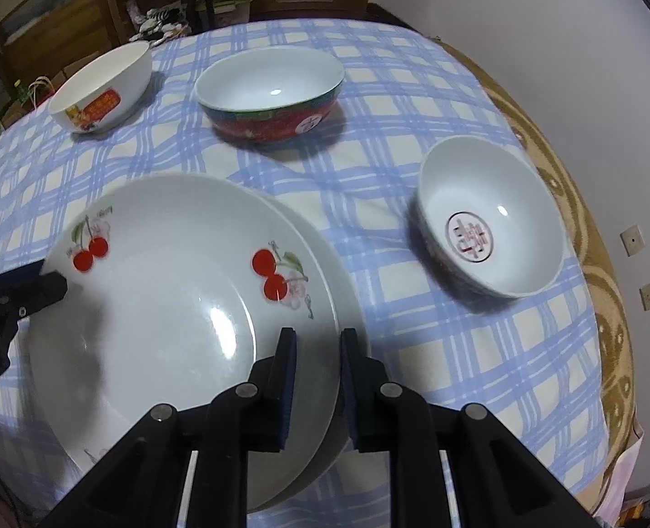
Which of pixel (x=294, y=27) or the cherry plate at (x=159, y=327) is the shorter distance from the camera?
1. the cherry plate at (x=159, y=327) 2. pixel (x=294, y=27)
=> 1.
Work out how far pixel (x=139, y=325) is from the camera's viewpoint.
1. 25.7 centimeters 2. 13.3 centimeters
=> 2.
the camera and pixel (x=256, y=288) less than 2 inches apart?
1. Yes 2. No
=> 2.
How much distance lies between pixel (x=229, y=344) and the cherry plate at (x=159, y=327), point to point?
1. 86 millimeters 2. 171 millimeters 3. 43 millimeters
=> 3.
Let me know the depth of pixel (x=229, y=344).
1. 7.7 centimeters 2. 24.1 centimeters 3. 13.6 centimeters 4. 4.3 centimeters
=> 3.
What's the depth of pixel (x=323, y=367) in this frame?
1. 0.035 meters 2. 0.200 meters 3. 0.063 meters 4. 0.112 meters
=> 4.
